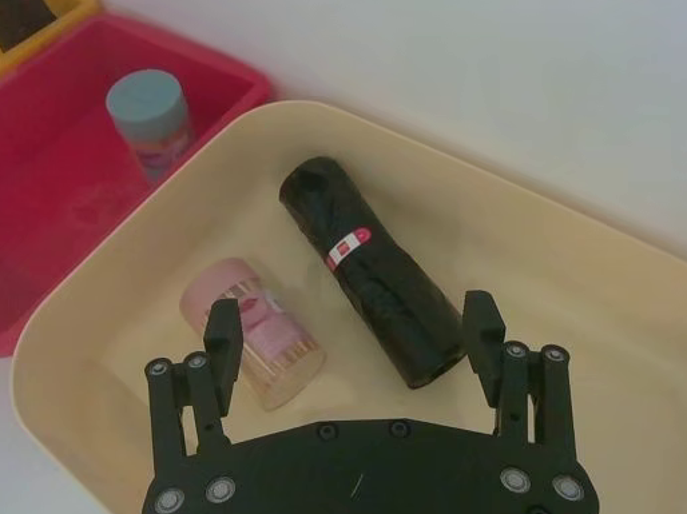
From where this photo was taken, how far away is the cream tub?
(A) 302 mm
(B) 175 mm
(C) 520 mm
(A)
Hey, how wide's the garbage bag?
(A) 44 mm
(B) 22 mm
(A)
What is the true 3D distance from the cream tub near (650, 334) to the pink-capped canister near (253, 334)?
(A) 70 mm
(B) 229 mm
(C) 413 mm
(D) 127 mm
(B)
